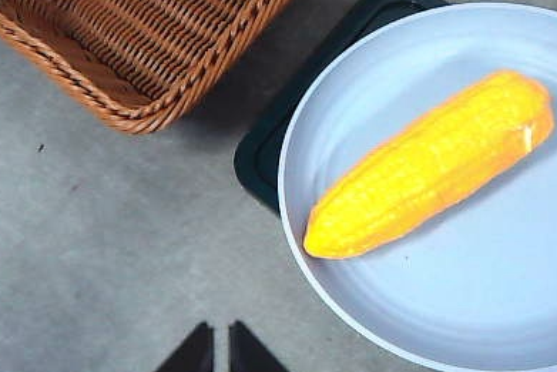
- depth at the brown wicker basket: 439 millimeters
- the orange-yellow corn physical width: 43 millimeters
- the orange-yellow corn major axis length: 139 millimeters
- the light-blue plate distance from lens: 309 millimeters
